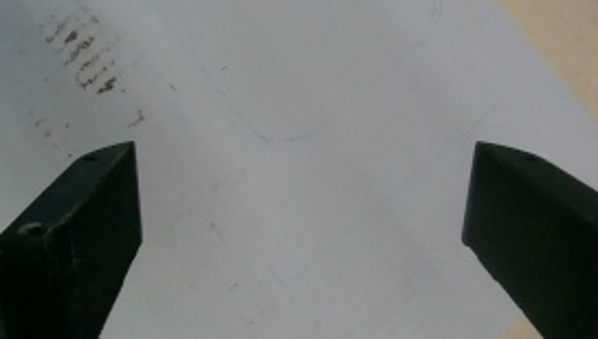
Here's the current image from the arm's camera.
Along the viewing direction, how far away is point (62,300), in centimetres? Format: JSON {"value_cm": 6.7}
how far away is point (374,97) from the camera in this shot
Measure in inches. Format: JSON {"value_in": 13.8}
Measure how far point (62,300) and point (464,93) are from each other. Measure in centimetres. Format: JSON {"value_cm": 33.6}
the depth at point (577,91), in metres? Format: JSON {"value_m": 0.390}
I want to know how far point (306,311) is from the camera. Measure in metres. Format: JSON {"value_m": 0.341}
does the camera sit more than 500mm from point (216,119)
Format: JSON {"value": false}
